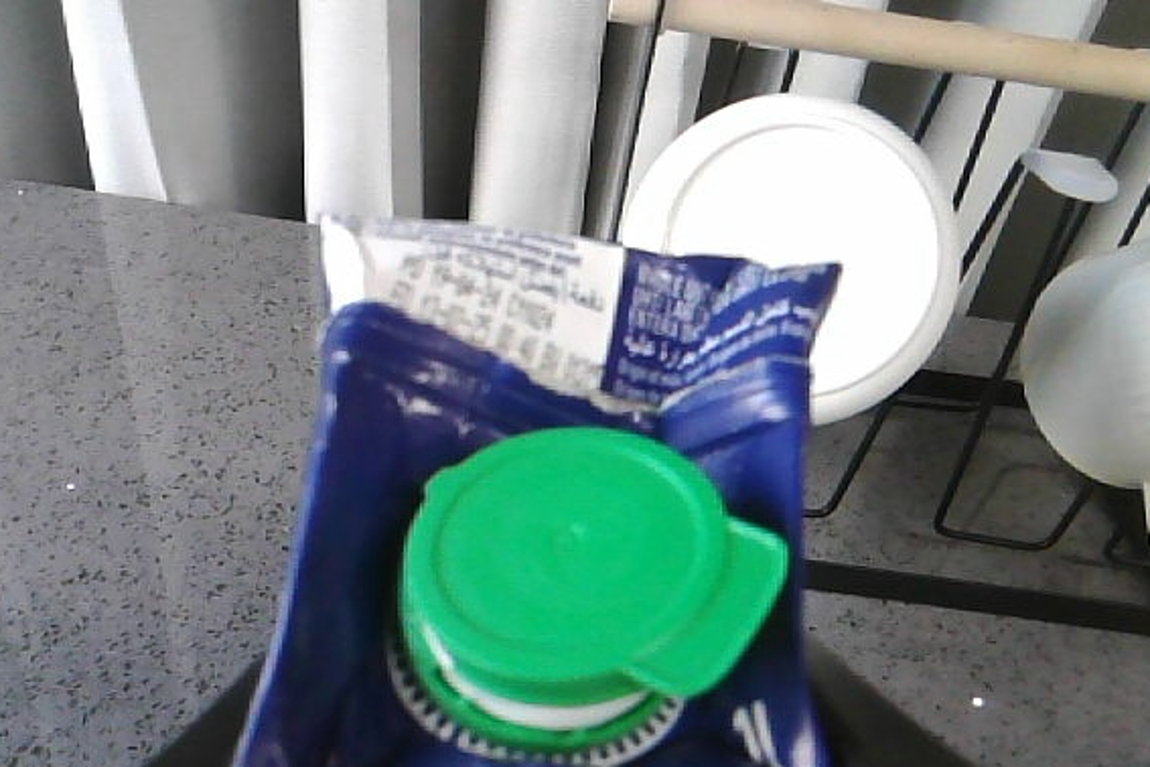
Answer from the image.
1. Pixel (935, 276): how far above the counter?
0.141 m
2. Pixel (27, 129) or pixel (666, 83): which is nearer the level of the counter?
pixel (27, 129)
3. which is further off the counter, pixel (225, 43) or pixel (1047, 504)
pixel (225, 43)
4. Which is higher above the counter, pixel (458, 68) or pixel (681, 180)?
pixel (681, 180)
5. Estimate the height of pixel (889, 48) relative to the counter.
0.168 m
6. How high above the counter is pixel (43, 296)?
0.000 m
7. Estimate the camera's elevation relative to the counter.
0.263 m
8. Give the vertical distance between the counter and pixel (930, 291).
0.138 m
